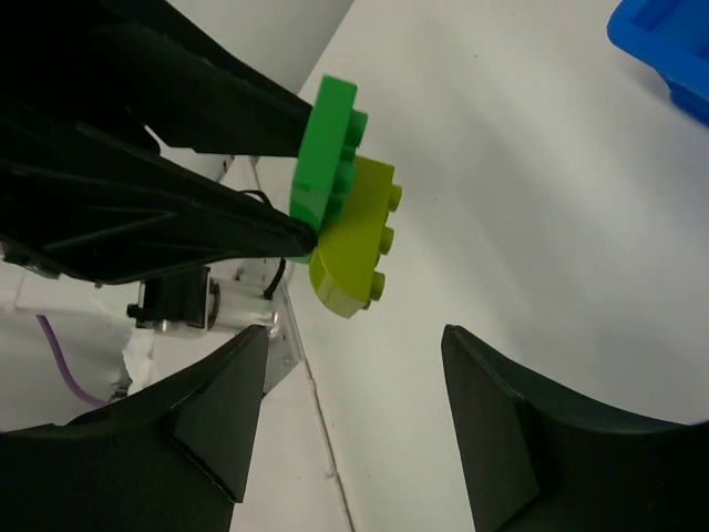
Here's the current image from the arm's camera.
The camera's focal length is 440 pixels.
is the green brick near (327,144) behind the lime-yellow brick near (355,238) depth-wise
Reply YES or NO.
NO
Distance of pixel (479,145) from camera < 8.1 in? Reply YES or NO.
NO
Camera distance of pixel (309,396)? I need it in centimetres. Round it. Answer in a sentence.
The depth of pixel (309,396) is 47 cm.
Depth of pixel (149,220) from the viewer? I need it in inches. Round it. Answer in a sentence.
Along the camera's viewing axis, pixel (149,220) is 5 in out.
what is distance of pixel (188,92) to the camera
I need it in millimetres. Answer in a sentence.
Pixel (188,92) sits 135 mm from the camera.
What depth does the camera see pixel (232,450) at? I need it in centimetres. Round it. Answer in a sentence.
The depth of pixel (232,450) is 11 cm.
